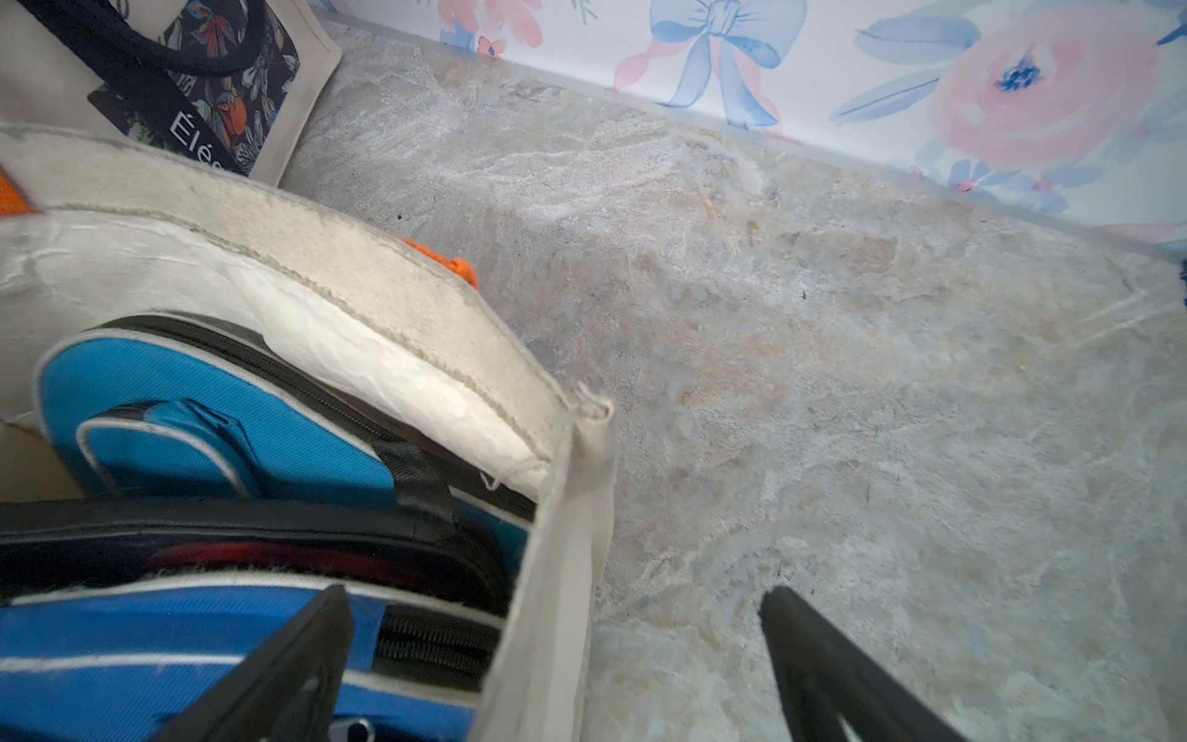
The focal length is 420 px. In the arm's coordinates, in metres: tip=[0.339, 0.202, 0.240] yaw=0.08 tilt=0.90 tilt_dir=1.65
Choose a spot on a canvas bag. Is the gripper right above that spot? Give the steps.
Canvas bag: at (146, 233)
Going straight down, the gripper lands at: (569, 590)
Offset right in the picture ≈ -0.177 m
Offset up in the picture ≈ 0.126 m
Picture right, in the arm's axes = (cos(yaw), sin(yaw)) = (cos(0.08), sin(0.08)) = (0.997, 0.080)
Picture up, in the arm's axes = (-sin(yaw), cos(yaw)) = (-0.080, 0.997)
Move = offset right × picture right + offset up × picture up = -0.177 × (0.997, 0.080) + 0.126 × (-0.080, 0.997) = (-0.187, 0.111) m
Target = tip + move = (0.339, 0.202) + (-0.187, 0.111) = (0.152, 0.313) m
Length of the move = √((-0.187)² + 0.111²) = 0.217 m
Lined up (within 0.02 m)? 0.217 ≥ 0.02, so no
